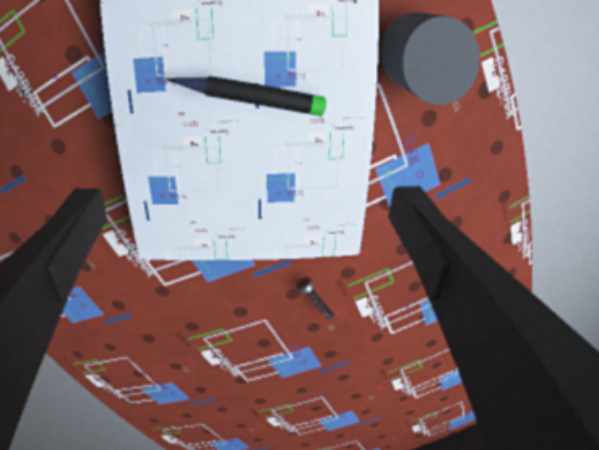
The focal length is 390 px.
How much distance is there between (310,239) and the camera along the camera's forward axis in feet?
0.94

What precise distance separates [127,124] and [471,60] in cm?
22.4

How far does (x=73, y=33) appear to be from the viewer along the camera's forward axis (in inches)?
8.39

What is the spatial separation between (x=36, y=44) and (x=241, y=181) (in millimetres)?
182

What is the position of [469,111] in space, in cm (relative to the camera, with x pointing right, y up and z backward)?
(13.8, 8.3, -28.2)

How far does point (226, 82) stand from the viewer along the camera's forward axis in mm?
207

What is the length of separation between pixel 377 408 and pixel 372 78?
451 millimetres

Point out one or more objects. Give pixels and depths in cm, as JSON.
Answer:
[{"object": "book", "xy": [249, 25], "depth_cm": 19.9}, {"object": "marker", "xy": [255, 95], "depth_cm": 21.1}, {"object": "cylinder", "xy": [430, 56], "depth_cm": 21.3}, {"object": "bolt", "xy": [307, 288], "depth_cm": 33.9}]

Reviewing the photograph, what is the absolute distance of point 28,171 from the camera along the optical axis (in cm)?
26.6

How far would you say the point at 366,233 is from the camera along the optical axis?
0.33 meters

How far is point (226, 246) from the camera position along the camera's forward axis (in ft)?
0.92

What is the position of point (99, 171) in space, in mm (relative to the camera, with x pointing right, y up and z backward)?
(-154, 37, -274)

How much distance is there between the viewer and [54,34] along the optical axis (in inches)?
8.31

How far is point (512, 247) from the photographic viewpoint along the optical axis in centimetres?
37.0
